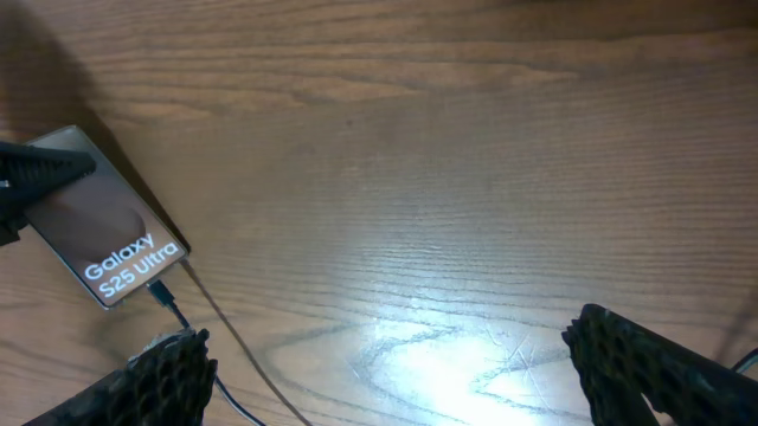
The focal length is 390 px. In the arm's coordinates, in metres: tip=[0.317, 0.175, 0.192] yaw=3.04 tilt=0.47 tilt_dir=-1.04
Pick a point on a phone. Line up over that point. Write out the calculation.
Phone: at (98, 225)
Going straight down, the gripper lands at: (454, 245)
Gap right in the picture ≈ -0.309 m
Gap up in the picture ≈ 0.008 m
Picture right, in the arm's axes = (cos(yaw), sin(yaw)) = (cos(3.04), sin(3.04)) = (-0.995, 0.101)
Picture up, in the arm's axes = (-sin(yaw), cos(yaw)) = (-0.101, -0.995)
Move = gap right * picture right + gap up * picture up = -0.309 * (-0.995, 0.101) + 0.008 * (-0.101, -0.995) = (0.307, -0.039) m
New position = tip + move = (0.317, 0.175) + (0.307, -0.039) = (0.624, 0.136) m
Distance to move = sqrt(0.307^2 + (-0.039)^2) = 0.309 m
Already lined up (within 0.02 m)? 0.309 >= 0.02, so no
